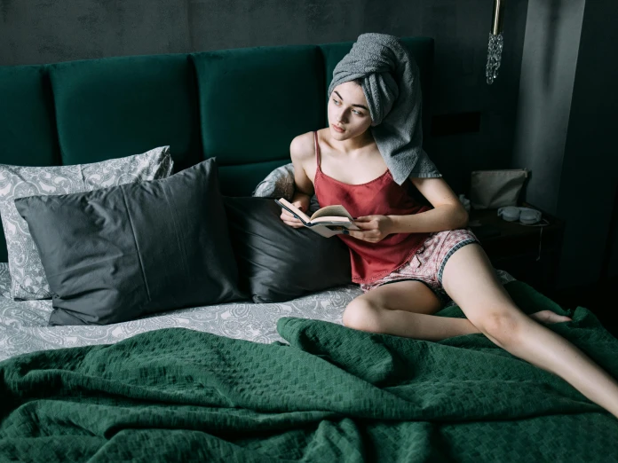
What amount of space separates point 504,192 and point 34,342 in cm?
220

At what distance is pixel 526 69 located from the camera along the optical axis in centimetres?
298

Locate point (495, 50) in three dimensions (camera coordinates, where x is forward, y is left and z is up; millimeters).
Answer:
(2597, -812, 789)

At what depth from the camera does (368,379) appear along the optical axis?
4.88ft

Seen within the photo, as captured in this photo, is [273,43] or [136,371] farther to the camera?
[273,43]

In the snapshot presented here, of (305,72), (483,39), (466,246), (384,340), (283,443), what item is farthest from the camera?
(483,39)

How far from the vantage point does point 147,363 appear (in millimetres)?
1537

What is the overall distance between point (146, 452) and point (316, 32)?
190 cm

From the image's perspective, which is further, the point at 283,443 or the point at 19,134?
the point at 19,134

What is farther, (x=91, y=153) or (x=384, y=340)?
(x=91, y=153)

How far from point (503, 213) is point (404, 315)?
1.19 meters

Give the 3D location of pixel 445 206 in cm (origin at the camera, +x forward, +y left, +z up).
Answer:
(210, -48, 9)

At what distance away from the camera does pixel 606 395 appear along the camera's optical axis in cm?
147

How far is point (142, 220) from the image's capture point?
1.88 meters

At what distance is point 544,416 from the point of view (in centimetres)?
141

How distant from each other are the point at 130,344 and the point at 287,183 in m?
0.88

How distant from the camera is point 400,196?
216 centimetres

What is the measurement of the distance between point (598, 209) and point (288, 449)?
2444 mm

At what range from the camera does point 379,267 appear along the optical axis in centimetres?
213

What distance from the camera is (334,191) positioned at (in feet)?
7.00

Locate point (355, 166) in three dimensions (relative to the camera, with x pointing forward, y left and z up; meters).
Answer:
(2.16, -0.17, 0.24)

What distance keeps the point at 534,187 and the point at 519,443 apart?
2.08 metres

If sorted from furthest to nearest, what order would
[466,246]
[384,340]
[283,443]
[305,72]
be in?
1. [305,72]
2. [466,246]
3. [384,340]
4. [283,443]
